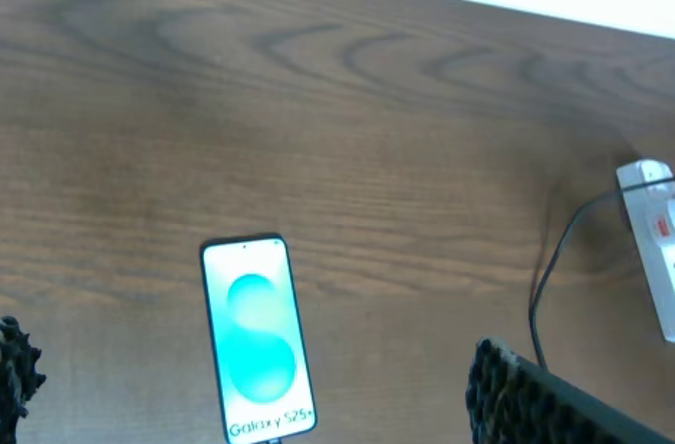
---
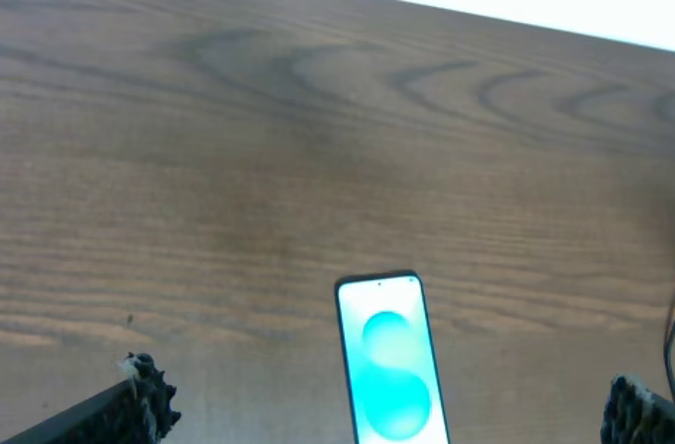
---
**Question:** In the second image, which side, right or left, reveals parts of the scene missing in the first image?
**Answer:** left

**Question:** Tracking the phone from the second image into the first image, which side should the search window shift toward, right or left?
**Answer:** left

